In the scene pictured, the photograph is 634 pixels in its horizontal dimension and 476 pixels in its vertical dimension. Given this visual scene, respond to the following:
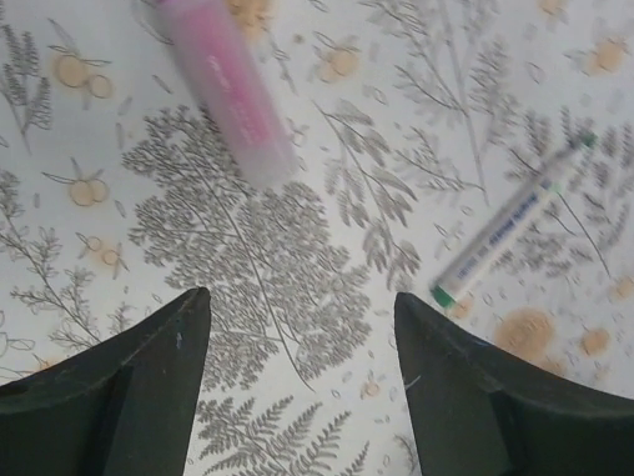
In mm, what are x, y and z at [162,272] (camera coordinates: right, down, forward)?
(-70, 16, 220)

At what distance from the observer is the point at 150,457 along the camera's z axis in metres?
0.09

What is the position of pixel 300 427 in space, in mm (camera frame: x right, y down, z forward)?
(-10, 107, 273)

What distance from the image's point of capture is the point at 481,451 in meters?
0.08

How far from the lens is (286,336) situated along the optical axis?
249 mm

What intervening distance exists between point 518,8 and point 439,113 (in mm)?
55

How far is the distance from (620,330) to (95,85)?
1.056 feet

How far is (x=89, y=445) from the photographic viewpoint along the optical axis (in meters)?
0.07

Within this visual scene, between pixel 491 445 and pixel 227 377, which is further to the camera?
pixel 227 377

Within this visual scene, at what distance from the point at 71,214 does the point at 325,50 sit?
0.410 ft

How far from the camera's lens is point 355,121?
0.22m

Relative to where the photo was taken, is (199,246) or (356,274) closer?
(199,246)

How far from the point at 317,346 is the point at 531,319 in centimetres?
12.7

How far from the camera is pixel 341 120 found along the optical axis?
0.703 feet

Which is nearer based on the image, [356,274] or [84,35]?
[84,35]

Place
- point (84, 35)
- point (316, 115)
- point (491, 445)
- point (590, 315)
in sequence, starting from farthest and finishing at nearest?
1. point (590, 315)
2. point (316, 115)
3. point (84, 35)
4. point (491, 445)

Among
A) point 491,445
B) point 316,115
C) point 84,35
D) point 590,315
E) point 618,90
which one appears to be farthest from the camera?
point 590,315

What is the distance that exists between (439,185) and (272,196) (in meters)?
0.08

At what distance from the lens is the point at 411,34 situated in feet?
0.68

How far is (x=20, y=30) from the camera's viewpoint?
0.567 ft

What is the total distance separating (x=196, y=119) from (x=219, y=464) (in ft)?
0.62

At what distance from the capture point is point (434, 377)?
102 mm

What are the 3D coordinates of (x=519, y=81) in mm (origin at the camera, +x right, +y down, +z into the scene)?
(94, -72, 228)
